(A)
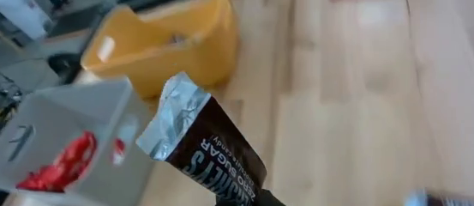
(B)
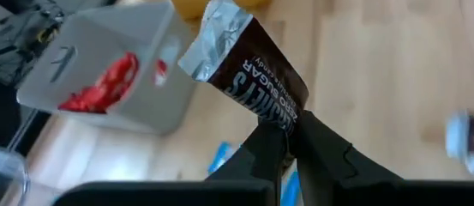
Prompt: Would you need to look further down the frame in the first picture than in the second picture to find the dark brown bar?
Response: yes

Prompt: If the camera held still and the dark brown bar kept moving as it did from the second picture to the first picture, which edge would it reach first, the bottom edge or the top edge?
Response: the bottom edge

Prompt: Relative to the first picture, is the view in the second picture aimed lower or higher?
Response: lower

